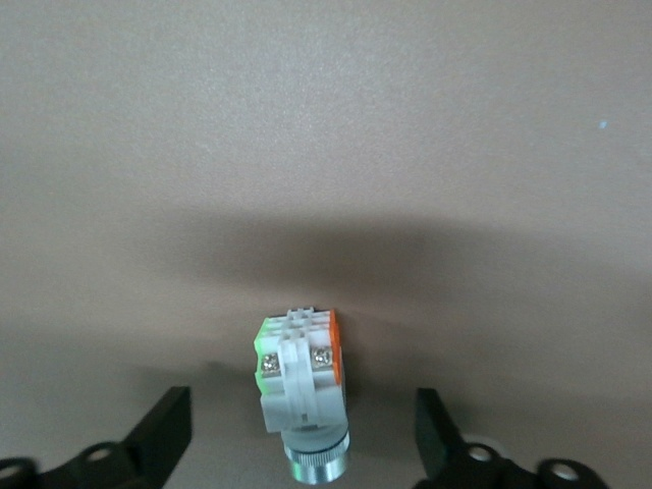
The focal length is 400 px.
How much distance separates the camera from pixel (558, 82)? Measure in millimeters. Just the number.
141
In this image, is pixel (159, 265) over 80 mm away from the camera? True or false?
true
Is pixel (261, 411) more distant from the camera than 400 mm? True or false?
false
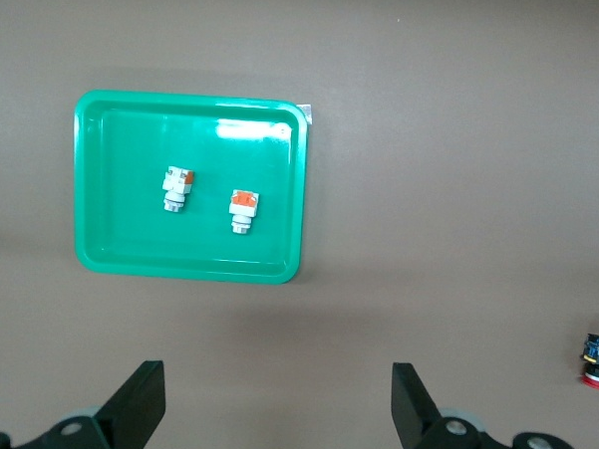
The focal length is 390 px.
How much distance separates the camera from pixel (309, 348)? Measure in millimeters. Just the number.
614
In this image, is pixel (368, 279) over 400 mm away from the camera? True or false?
true
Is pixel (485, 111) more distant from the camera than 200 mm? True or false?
true
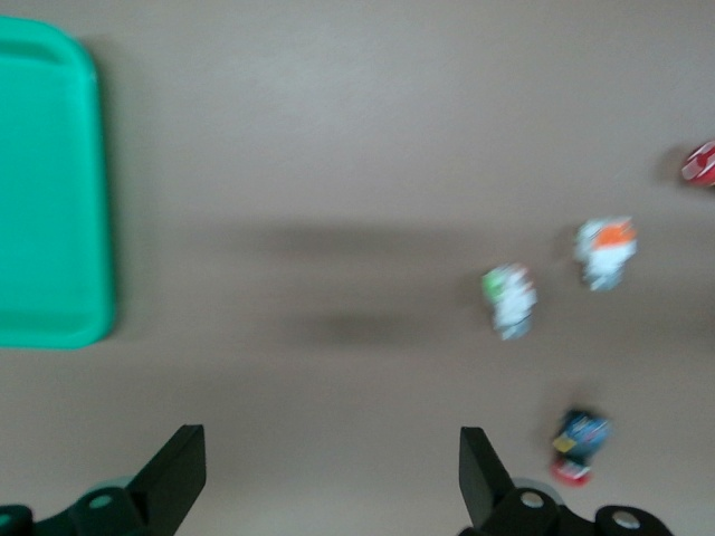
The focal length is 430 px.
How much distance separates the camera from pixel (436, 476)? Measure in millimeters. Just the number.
495
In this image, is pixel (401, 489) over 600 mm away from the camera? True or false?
false
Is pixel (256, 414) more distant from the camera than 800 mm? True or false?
false
